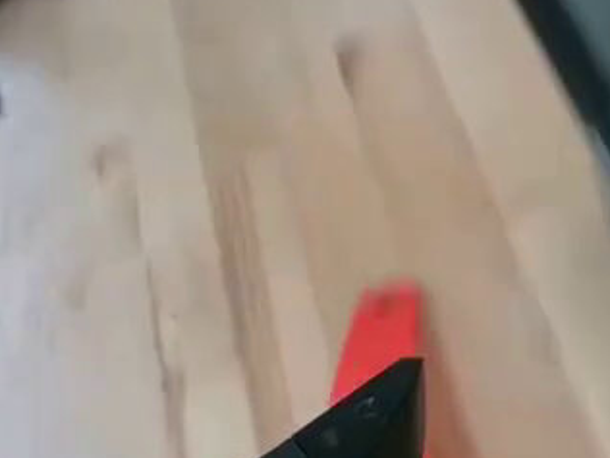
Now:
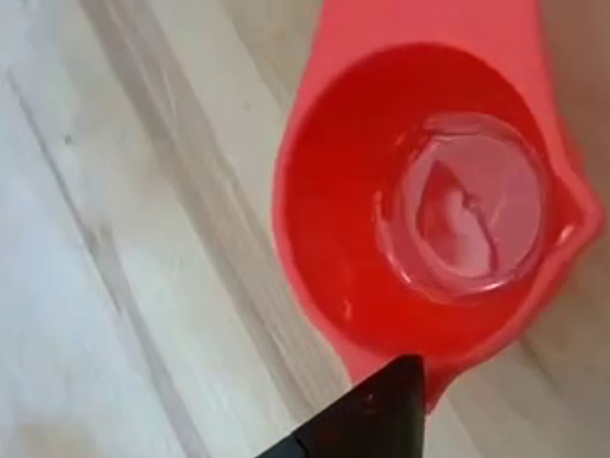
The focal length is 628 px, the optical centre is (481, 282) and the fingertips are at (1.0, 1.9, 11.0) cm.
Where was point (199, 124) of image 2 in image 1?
[272, 339]
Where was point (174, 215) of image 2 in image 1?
[235, 383]
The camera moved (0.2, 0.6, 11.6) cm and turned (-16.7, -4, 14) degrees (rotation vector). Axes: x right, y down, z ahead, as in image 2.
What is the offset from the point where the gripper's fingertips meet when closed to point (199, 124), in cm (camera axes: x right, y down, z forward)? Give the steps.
Match in image 1: (272, 339)
Lens distortion: small
With the camera's turn undone = (272, 339) rotated by (16.7, 4, -14) degrees = (316, 200)
Shift in x = 316 − 199 = 117 px
Pixels from centre = 316 − 481 = -165 px
Depth = (focal length × move right − pixels from centre × move ahead) / shift = (628 × 0.2 − (-165) × 11.6) / 117 = (125.6 − (-1914)) / 117 = 2039.6 / 117 = 17.4 cm
Right of the camera = (x − centre x) × depth / focal length = (199 − 481) × 17.4 / 628 = -7.8 cm
Down from the camera = (y − centre y) × depth / focal length = (124 − 282) × 17.4 / 628 = -4.4 cm
From the fingertips = (right, down, depth) − fingertips = (-7.8, -4.4, 17.4) − (1.0, 1.9, 11.0) = (-8.8, -6.3, 6.4) cm
Is that point where the fingertips would close? no
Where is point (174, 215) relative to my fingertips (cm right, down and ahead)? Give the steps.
Match in image 1: (235, 383)
Lens distortion: small
With the camera's turn undone = (235, 383) rotated by (16.7, 4, -14) degrees = (296, 249)
Shift in x = 296 − 174 = 122 px
Pixels from centre = 296 − 481 = -185 px
Depth = (focal length × move right − pixels from centre × move ahead) / shift = (628 × 0.2 − (-185) × 11.6) / 122 = (125.6 − (-2146)) / 122 = 2271.6 / 122 = 18.6 cm
Right of the camera = (x − centre x) × depth / focal length = (174 − 481) × 18.6 / 628 = -9.1 cm
Down from the camera = (y − centre y) × depth / focal length = (215 − 282) × 18.6 / 628 = -2.0 cm
From the fingertips = (right, down, depth) − fingertips = (-9.1, -2.0, 18.6) − (1.0, 1.9, 11.0) = (-10.1, -3.9, 7.6) cm
Is that point where the fingertips would close? no
